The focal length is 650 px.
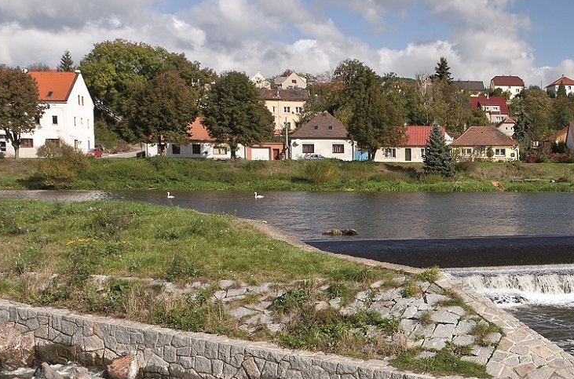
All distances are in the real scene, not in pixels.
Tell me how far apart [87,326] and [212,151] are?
209 ft

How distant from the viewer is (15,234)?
64.2ft

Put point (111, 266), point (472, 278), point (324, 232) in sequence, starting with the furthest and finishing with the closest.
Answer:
1. point (324, 232)
2. point (472, 278)
3. point (111, 266)

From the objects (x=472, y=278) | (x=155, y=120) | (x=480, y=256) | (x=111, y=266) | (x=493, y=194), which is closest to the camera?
(x=111, y=266)

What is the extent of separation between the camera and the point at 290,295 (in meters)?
12.3

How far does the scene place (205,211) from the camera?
36.4 m

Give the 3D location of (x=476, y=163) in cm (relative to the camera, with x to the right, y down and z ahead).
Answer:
(1869, -255, 6436)

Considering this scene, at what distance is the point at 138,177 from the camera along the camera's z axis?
57.3 metres

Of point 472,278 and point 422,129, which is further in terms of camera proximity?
point 422,129

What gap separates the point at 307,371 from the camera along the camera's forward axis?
33.4 feet

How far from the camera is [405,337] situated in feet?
35.5

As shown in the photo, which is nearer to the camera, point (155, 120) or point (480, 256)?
point (480, 256)

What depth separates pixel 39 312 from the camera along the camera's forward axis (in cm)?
1249

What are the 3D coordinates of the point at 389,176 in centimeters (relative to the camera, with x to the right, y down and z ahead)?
(934, -115, 5969)

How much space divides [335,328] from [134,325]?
365cm

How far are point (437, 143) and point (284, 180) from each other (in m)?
14.3

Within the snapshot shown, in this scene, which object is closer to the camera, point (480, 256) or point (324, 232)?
point (480, 256)

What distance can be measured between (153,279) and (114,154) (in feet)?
221

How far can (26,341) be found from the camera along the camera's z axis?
12110 millimetres

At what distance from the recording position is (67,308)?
504 inches

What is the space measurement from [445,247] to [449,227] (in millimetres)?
7961

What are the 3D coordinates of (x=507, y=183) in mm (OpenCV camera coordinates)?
(19781, -561, 58350)

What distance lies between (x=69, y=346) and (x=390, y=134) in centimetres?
5746
